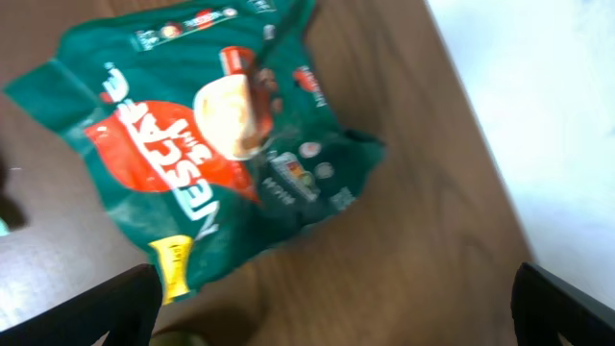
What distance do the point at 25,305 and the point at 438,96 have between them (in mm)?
447

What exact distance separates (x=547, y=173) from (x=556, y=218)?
6.4cm

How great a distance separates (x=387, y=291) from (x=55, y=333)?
328 mm

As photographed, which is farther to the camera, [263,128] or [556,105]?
[556,105]

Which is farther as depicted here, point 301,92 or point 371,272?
point 371,272

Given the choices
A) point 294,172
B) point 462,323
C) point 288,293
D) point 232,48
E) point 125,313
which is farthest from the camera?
point 462,323

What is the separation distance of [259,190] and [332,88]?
0.172 meters

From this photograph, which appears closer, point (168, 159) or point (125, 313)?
point (125, 313)

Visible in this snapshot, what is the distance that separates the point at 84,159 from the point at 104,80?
67 millimetres

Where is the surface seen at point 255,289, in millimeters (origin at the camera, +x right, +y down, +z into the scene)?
(-50, 107, 285)

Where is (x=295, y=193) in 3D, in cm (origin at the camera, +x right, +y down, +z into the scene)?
(-1.1, 1.5, 23.4)

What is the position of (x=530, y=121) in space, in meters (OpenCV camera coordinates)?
(0.257, -0.060, 0.359)

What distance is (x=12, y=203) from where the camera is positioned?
0.728 feet

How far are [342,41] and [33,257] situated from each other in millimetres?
335

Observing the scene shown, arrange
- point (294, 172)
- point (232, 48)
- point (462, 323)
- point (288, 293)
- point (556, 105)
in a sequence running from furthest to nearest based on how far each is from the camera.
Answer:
point (462, 323) → point (556, 105) → point (288, 293) → point (294, 172) → point (232, 48)

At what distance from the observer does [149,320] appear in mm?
91

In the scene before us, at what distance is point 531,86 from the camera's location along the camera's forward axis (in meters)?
0.341

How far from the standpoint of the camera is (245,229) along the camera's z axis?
21.0 centimetres

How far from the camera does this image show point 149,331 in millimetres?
91

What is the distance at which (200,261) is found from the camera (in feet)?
0.692

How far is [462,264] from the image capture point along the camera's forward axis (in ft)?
1.269

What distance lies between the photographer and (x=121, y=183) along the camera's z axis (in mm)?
229

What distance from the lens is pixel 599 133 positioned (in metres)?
0.310
